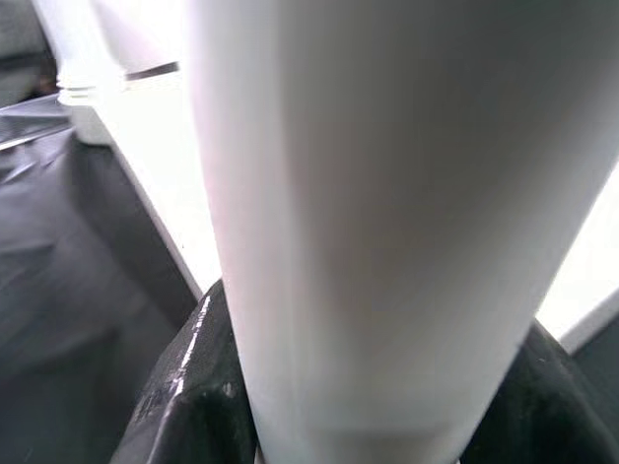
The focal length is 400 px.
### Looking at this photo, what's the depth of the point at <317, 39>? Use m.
The camera is 0.040 meters from the point at <317, 39>.

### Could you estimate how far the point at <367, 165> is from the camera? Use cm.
Roughly 4.6 centimeters from the viewpoint.

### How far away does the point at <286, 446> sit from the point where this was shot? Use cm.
Looks like 6.3 centimeters.

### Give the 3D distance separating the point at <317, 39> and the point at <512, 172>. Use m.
I'd say 0.027 meters.

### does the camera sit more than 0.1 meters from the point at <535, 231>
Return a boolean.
False

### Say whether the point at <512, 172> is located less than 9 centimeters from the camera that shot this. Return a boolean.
True

